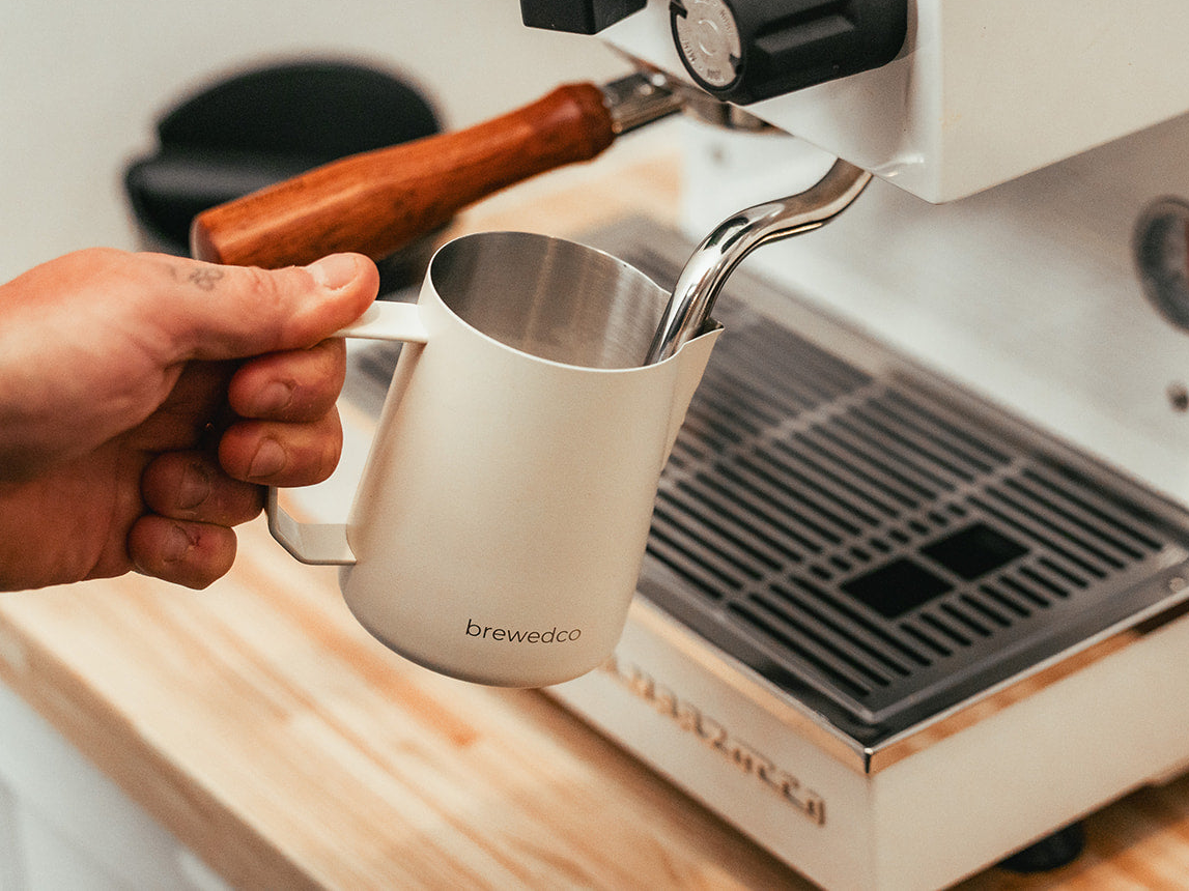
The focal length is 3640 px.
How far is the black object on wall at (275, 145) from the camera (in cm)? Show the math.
Opposite edges: (157, 130), (441, 130)
Actual size: about 11.4 cm
Size in the image = 441 - 157 = 284 px
Depth = focal length * actual size / size in the image = 3640 * 11.4 / 284 = 146.1 cm
